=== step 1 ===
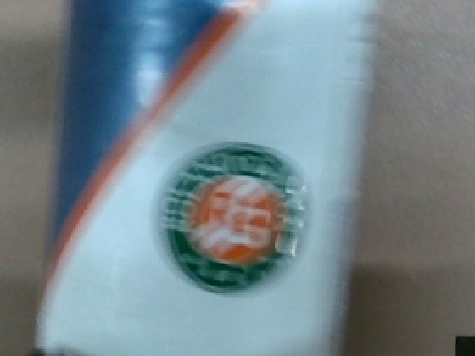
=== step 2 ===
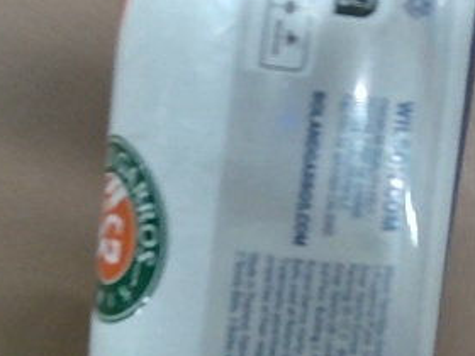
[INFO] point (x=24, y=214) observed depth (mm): 204
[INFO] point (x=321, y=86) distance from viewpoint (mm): 93
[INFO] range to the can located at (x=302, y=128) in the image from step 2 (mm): 94
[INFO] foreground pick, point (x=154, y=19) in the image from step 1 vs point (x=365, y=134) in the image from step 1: point (x=154, y=19) in the image from step 1
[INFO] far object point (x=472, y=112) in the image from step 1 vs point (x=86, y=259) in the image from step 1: point (x=472, y=112) in the image from step 1
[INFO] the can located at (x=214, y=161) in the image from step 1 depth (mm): 126
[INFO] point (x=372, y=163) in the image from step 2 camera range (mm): 95
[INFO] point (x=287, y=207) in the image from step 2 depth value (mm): 96
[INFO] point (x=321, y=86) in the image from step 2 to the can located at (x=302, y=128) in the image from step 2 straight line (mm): 6
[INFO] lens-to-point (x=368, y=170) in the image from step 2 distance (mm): 95
